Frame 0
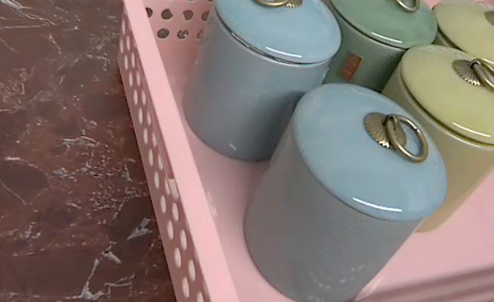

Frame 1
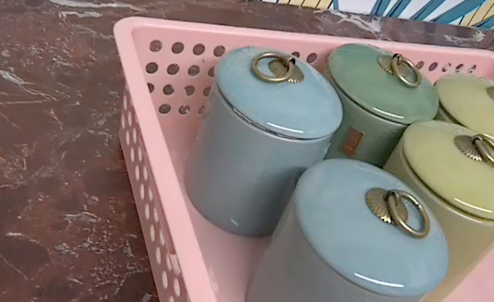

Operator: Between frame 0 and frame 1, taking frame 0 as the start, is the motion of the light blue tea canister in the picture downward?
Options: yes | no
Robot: yes
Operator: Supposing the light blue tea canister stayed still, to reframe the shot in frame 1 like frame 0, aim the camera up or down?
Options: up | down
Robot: down
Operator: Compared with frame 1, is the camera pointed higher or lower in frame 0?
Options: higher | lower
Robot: lower
